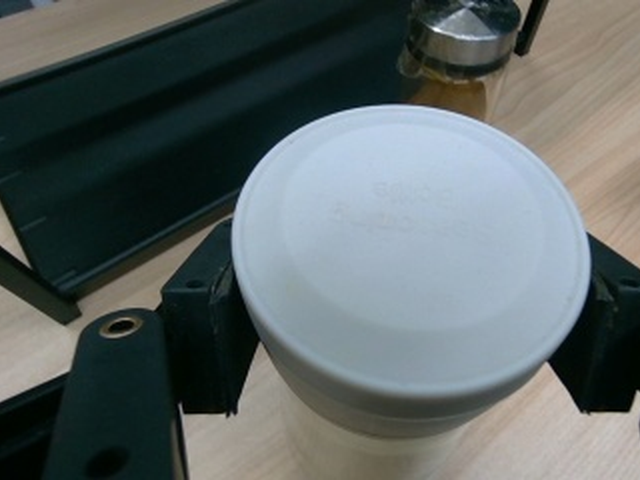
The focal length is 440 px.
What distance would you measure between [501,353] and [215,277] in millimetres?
51

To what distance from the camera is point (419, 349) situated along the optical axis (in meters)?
0.065

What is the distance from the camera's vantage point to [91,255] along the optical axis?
25.1cm

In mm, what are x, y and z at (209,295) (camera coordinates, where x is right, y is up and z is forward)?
(-19, -9, 77)

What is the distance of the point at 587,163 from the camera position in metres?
0.288

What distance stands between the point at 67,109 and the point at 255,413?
258 millimetres

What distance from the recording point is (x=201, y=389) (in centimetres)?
8.1

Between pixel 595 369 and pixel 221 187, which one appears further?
pixel 221 187

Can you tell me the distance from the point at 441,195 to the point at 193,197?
8.47 inches

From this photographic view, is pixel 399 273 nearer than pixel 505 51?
Yes

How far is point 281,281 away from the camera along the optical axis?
0.073m

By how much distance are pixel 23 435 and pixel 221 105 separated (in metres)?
0.280

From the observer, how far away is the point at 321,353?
0.215 feet

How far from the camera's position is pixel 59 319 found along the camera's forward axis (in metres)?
0.234

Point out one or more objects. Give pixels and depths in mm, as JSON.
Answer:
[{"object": "jar", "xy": [413, 261], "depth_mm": 74}]

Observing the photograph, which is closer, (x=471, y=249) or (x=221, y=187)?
(x=471, y=249)

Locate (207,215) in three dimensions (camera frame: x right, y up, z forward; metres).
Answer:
(-0.067, 0.015, 0.268)

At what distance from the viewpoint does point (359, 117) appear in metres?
0.095
